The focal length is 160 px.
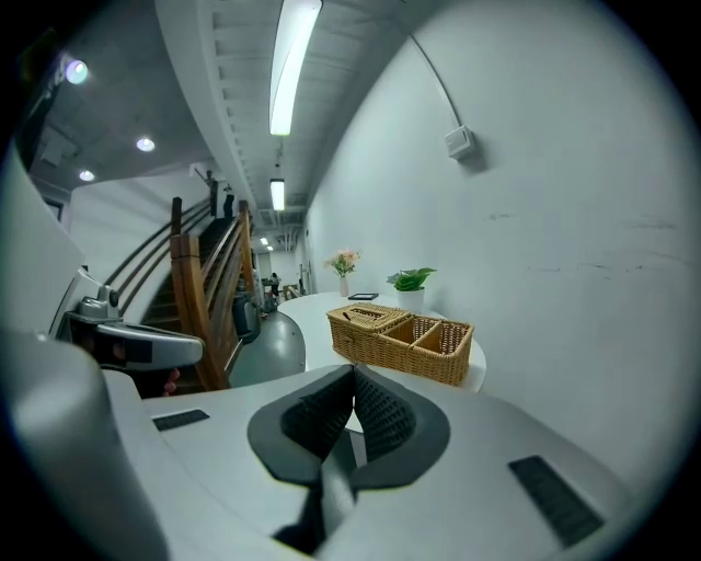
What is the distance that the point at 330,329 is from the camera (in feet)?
1.49

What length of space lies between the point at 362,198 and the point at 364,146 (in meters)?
0.32

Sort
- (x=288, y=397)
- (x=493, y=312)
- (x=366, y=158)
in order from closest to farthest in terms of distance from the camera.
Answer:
1. (x=288, y=397)
2. (x=493, y=312)
3. (x=366, y=158)

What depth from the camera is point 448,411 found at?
0.05m

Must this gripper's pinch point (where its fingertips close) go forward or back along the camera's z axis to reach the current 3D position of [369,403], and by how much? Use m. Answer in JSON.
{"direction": "back", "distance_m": 0.020}

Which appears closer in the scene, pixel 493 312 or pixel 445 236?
pixel 493 312

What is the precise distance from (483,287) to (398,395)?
42.7cm

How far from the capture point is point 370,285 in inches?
38.06

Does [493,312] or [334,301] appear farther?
[334,301]

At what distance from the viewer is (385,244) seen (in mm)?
774

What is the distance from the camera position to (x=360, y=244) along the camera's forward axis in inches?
40.02

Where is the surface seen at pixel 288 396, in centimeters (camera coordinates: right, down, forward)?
(-3.1, 5.3, 6.5)

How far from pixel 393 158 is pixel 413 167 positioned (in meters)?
0.15

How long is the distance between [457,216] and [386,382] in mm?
486

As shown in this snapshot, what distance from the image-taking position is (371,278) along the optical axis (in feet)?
3.09

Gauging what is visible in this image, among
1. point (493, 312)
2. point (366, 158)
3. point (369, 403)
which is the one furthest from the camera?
point (366, 158)

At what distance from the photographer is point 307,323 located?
19.77 inches

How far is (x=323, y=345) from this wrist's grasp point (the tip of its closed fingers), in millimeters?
278

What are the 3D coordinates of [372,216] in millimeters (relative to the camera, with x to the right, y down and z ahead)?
(98, -349, 837)

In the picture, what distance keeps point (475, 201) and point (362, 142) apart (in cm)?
81.8

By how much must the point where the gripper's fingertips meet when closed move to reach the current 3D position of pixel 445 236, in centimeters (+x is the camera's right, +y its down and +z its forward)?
(28.3, -19.4, 35.0)

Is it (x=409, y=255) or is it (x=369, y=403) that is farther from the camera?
(x=409, y=255)

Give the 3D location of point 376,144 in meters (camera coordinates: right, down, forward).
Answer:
(0.111, -0.700, 0.690)

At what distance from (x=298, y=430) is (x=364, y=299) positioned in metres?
0.63

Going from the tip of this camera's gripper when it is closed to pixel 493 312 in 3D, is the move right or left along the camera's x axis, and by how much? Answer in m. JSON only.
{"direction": "right", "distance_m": 0.353}

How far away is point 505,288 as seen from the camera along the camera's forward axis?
30.6cm

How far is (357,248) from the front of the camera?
107.0 cm
